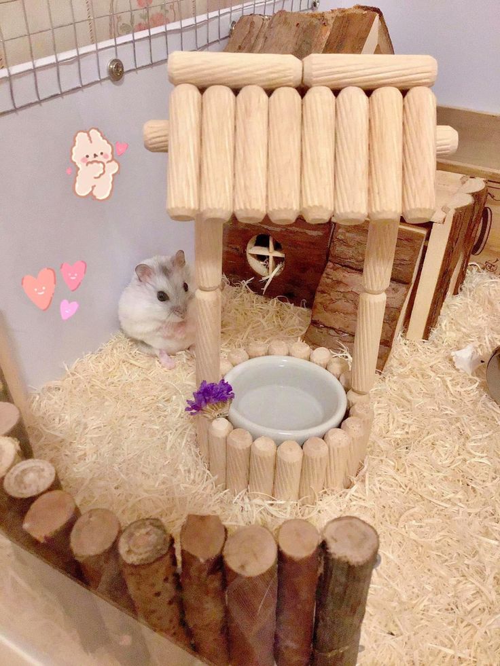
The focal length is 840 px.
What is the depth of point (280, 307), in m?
0.522
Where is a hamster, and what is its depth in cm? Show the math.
Location: (160, 307)
Edges: (162, 256), (162, 364)
Size in pixels = 364 − 256 = 108 px
Real size ≈ 5.9 cm
Distance from the camera = focal length × real size / size in pixels = 840 × 5.9 / 108 = 45.9 cm
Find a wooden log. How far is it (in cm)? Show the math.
Location: (205, 585)
Edges: (198, 516), (212, 662)
Size in pixels = √((212 − 198)² + (662 − 516)²) = 147 px
Real size ≈ 4.9 cm
Distance from the camera = focal length × real size / size in pixels = 840 × 4.9 / 147 = 28.0 cm
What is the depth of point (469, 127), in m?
0.589
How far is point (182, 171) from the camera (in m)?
0.304
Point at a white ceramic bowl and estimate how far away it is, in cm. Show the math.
Location: (284, 399)
Edges: (233, 390), (346, 407)
Size in pixels = √((346 − 233)² + (407 − 390)²) = 114 px
Real size ≈ 5.4 cm
Distance from the camera = focal length × real size / size in pixels = 840 × 5.4 / 114 = 39.8 cm
